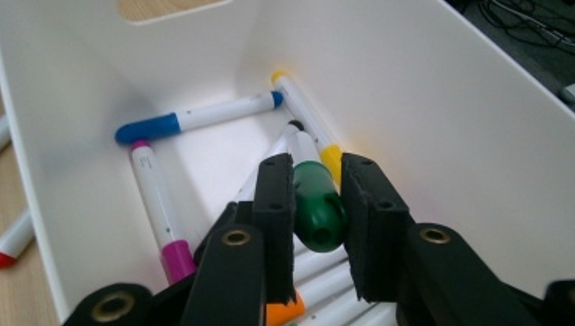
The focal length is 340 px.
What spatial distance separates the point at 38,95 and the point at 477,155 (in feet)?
0.689

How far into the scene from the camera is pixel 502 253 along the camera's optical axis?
0.185 metres

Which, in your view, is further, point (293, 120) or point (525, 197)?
point (293, 120)

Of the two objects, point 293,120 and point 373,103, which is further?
point 293,120

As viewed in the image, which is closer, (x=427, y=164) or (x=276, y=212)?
(x=276, y=212)

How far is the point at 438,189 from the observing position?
211mm

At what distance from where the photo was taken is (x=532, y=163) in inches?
6.12

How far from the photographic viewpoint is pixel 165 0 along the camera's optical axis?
366mm

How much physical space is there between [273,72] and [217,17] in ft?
0.231

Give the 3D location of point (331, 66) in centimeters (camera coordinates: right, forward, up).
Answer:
(3.2, 24.8, 7.1)

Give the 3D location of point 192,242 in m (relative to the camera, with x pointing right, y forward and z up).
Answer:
(-0.065, 0.234, -0.055)

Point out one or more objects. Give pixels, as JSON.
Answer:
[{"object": "green-capped marker", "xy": [317, 208]}]

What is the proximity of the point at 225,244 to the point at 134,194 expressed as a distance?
0.204m

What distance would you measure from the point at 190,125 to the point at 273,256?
0.216 metres

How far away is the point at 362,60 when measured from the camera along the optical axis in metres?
0.221

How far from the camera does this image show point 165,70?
0.842ft

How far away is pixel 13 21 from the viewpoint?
14.7 cm

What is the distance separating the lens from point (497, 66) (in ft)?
0.504
